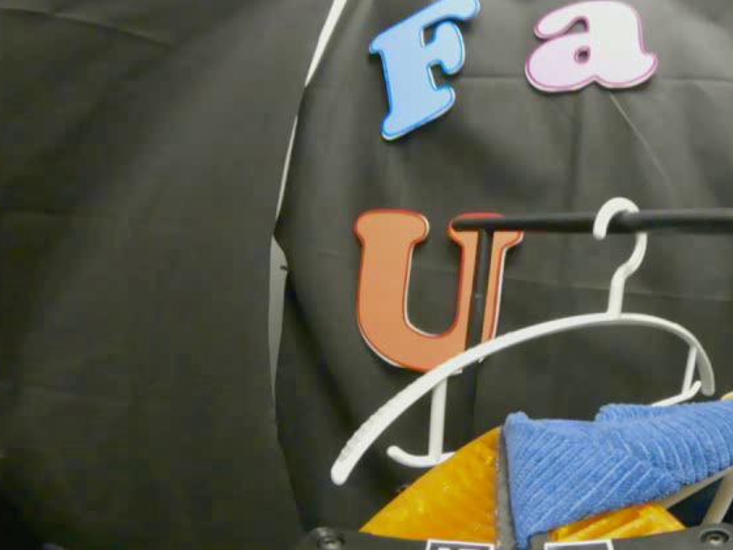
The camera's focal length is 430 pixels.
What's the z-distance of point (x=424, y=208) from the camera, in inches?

26.2 inches.

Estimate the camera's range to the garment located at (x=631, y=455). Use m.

0.089 meters.

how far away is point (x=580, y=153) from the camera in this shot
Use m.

0.516 meters.

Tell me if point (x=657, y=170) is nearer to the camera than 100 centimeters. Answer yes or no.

Yes.

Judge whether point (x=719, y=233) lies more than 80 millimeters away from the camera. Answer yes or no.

Yes.

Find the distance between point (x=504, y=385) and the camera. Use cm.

57.9 centimeters.

